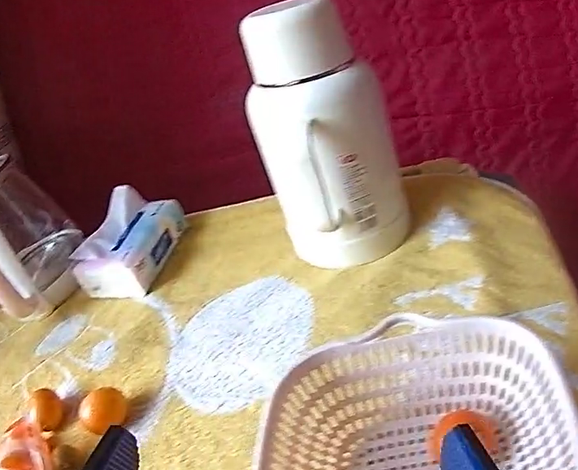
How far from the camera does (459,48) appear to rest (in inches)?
32.56

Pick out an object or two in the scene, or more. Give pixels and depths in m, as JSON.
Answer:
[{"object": "white perforated basket", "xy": [281, 415], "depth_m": 0.276}]

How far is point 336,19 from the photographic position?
39.5 cm

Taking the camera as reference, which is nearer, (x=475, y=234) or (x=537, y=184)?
(x=475, y=234)

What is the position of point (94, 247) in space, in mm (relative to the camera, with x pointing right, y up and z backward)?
(-226, -10, -554)

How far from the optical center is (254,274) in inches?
20.05

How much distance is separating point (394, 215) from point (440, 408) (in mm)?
214

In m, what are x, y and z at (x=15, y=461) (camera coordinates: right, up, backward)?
(-0.214, -0.168, -0.315)

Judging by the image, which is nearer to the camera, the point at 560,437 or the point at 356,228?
the point at 560,437

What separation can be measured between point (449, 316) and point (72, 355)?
0.372m

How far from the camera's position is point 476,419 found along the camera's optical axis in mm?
262

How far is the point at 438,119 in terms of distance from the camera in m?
0.881

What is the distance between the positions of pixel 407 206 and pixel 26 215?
44.7 cm

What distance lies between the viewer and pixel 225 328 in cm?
44.3

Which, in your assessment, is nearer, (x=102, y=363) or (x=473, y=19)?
(x=102, y=363)

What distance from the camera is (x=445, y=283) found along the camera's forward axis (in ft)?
1.362

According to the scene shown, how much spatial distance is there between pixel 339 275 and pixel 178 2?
74.6 cm

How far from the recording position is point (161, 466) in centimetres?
33.9
